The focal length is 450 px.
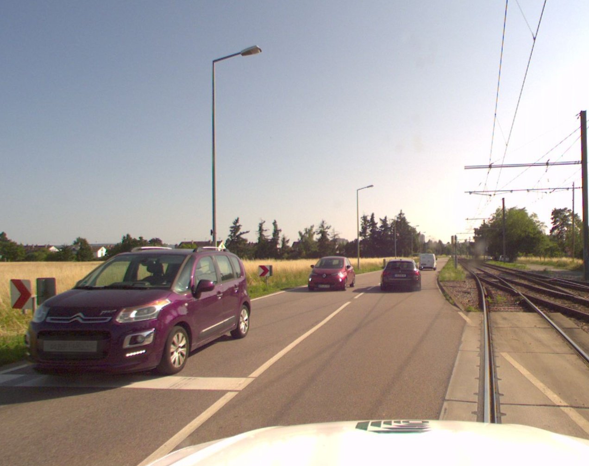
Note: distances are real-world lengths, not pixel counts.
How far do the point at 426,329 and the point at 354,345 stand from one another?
2.07 metres

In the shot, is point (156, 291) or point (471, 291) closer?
point (156, 291)

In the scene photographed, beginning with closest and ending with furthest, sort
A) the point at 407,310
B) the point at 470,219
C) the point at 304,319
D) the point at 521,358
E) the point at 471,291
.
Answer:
the point at 521,358
the point at 304,319
the point at 407,310
the point at 471,291
the point at 470,219

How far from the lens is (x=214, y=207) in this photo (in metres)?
16.5

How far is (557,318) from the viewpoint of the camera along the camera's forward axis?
9.57 m

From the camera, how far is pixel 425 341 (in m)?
7.59

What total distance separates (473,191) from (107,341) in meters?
26.3

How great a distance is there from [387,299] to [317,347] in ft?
28.9

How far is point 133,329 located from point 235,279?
273 centimetres

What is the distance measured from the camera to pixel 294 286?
23.2 metres

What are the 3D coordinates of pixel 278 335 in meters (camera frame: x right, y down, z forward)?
(-0.25, 1.91, 8.63)

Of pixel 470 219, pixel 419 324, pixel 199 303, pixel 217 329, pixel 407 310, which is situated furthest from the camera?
pixel 470 219

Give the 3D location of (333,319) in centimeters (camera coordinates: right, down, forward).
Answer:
(100, 205, 1081)

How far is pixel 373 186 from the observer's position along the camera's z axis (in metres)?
44.8

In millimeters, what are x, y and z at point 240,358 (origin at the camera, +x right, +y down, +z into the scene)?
(-742, 1818, 6834)

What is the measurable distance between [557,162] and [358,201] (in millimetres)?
21991

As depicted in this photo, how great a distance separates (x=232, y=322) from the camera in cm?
805

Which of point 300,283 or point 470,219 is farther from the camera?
point 470,219

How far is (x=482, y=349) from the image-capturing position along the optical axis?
6.66 m

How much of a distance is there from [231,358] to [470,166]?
25.5 meters

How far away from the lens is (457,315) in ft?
35.5

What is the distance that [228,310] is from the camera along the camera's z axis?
7.83 metres
